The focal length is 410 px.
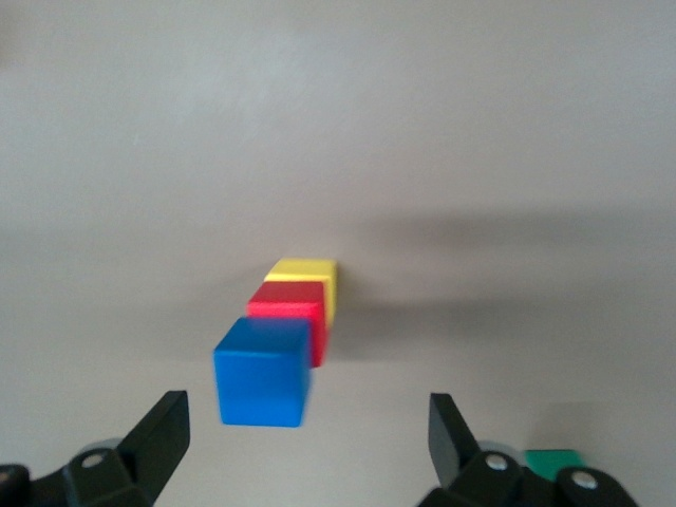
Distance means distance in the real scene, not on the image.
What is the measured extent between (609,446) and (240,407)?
1.201 ft

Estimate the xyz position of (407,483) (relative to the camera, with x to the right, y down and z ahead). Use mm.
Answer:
(68, 233, 414)

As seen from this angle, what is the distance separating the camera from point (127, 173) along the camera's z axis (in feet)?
1.157

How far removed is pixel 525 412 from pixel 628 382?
0.095 m

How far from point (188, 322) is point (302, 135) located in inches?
7.99

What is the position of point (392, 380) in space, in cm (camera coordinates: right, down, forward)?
(4.9, 11.8, 38.4)

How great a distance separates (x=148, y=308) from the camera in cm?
38.4

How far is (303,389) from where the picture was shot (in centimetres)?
22.8

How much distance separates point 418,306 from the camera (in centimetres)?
36.4

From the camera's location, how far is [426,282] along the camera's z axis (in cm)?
35.7

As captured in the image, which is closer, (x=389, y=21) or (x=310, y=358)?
(x=310, y=358)

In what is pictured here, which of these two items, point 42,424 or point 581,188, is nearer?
point 581,188

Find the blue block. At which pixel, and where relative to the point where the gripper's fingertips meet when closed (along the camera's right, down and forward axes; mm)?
[262, 373], offset (-31, 3, 52)

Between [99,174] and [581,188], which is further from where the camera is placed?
[99,174]

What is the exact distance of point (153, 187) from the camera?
354mm

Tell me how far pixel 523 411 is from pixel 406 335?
136 millimetres

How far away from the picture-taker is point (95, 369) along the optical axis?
0.405 m

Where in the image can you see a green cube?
(552, 463)

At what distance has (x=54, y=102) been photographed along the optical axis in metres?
0.342
